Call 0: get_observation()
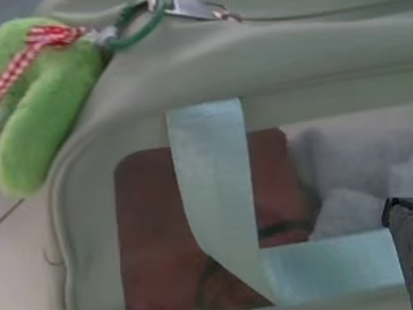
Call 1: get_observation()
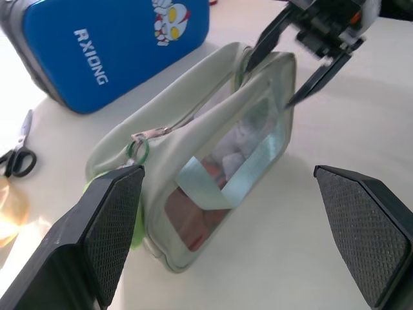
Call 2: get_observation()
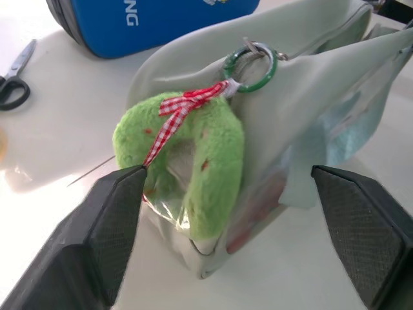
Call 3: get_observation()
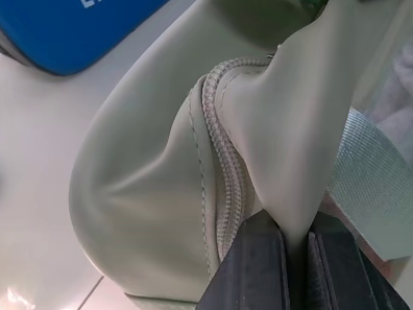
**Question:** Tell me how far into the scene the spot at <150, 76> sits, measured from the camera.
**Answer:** roughly 11.7 cm

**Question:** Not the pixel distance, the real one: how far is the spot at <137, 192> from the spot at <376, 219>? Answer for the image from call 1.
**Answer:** roughly 7.4 cm

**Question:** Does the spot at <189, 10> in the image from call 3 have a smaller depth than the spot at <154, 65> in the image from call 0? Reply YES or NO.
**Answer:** YES

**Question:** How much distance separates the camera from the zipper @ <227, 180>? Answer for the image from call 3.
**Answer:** roughly 9.9 cm

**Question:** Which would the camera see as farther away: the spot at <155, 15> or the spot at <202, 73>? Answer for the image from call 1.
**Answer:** the spot at <155, 15>

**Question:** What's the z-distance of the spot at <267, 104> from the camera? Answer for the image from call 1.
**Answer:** roughly 27.1 cm

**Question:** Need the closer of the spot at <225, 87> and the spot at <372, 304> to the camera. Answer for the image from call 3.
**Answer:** the spot at <372, 304>

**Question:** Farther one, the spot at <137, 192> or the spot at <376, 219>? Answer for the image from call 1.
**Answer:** the spot at <137, 192>

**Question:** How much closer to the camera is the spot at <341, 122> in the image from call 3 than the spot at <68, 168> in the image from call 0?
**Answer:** 11.2 cm

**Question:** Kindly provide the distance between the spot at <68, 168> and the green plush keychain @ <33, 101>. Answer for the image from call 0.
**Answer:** roughly 2.4 cm

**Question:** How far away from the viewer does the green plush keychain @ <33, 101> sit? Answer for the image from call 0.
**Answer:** roughly 19.0 cm

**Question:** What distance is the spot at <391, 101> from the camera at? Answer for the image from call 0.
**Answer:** roughly 22.2 cm

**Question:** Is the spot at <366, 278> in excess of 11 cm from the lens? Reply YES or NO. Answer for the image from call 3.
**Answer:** NO

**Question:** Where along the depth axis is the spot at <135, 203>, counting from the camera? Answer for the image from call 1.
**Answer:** roughly 8.7 cm

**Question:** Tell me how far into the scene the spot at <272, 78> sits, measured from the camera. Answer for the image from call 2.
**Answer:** roughly 10.1 cm

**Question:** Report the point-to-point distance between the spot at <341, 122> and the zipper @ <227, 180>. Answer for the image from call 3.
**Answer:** roughly 3.0 cm

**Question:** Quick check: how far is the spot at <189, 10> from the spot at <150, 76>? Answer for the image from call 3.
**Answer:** roughly 2.4 cm

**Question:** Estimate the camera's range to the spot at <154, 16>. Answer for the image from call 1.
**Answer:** roughly 44.1 cm

